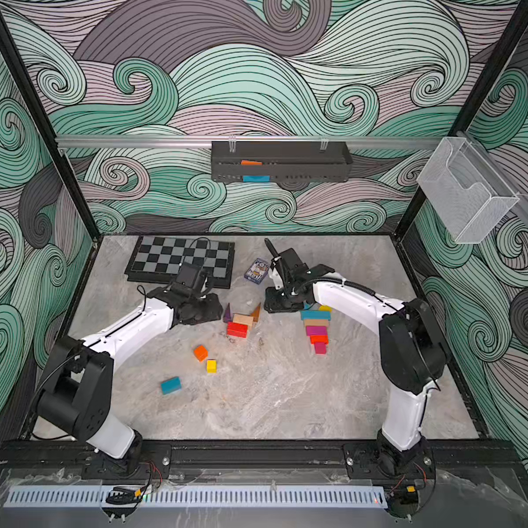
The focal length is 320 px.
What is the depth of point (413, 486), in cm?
71.8
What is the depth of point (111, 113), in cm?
91.8
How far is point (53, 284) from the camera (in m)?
1.00
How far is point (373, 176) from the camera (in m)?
1.08
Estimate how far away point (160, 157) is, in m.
1.03
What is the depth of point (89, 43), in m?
0.79
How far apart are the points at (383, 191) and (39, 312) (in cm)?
118.5
